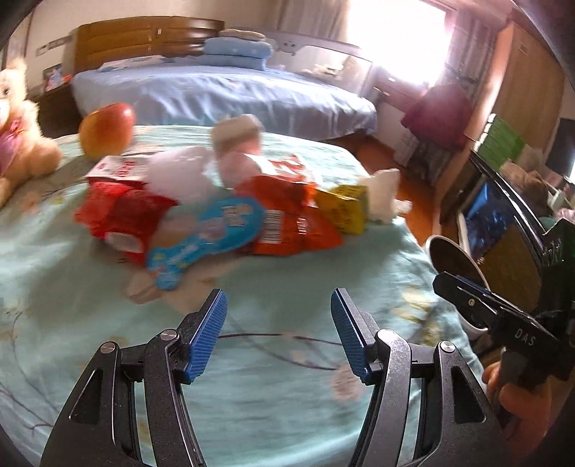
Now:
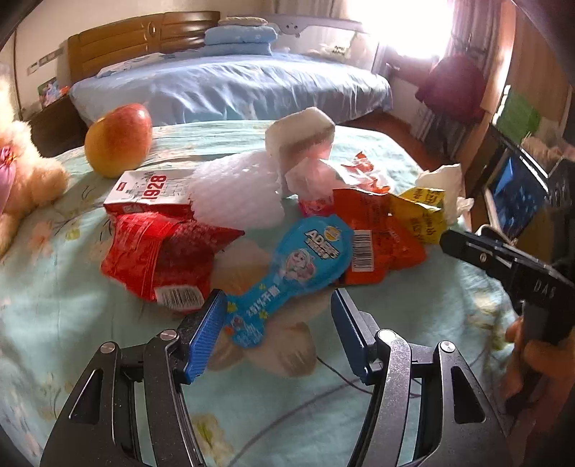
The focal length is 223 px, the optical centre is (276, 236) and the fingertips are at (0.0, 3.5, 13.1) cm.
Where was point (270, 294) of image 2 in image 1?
[189, 249]
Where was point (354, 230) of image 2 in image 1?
[266, 210]
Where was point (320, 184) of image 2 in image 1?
[242, 172]
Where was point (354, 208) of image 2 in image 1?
[269, 192]
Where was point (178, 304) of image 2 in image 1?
[122, 245]
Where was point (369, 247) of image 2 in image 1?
[278, 224]
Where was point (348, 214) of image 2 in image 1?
[263, 197]
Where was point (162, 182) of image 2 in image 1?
[133, 166]
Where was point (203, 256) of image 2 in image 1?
[147, 217]
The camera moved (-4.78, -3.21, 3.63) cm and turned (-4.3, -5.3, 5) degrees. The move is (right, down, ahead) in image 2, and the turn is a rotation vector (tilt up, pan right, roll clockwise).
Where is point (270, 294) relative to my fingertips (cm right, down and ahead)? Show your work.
In image 1: (189, 249)
Lens distortion: too large to triangulate
Depth ≈ 13.2 cm
Right of the camera = (x - centre x) * depth / focal length = (270 - 276) * 13.2 / 223 = -0.4 cm
Down from the camera = (y - centre y) * depth / focal length = (294 - 236) * 13.2 / 223 = 3.4 cm
From the fingertips = (right, down, depth) - fingertips = (-0.4, 3.4, 13.2) - (0.0, 3.5, 13.1) = (-0.4, -0.1, 0.1) cm
Between the fingers? yes
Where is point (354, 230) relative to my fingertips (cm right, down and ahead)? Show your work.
In image 1: (266, 210)
Lens distortion: small
With the camera's turn undone = (266, 210) rotated by (4.3, 5.3, -5) degrees = (284, 193)
Shift in x = 284 - 354 = -70 px
Pixels from centre = 284 - 276 = 8 px
Depth = (focal length * move right - pixels from centre * move ahead) / shift = (223 * (-4.78) - 8 * 3.63) / (-70) = (-1065.94 - 29.04) / (-70) = -1094.98 / (-70) = 15.6 cm
Right of the camera ≈ 5.7 cm
Down from the camera ≈ -0.4 cm
From the fingertips = (right, down, depth) - fingertips = (5.7, -0.4, 15.6) - (0.0, 3.5, 13.1) = (5.7, -3.9, 2.5) cm
Between the fingers? no
